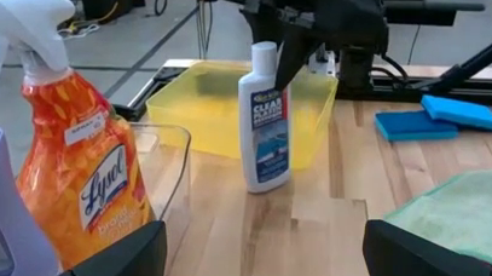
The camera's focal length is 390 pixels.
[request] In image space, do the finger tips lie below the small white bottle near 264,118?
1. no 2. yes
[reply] 2
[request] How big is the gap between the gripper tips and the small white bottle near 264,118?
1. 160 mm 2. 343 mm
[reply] 2
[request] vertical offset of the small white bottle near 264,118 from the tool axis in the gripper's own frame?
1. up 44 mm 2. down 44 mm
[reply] 2
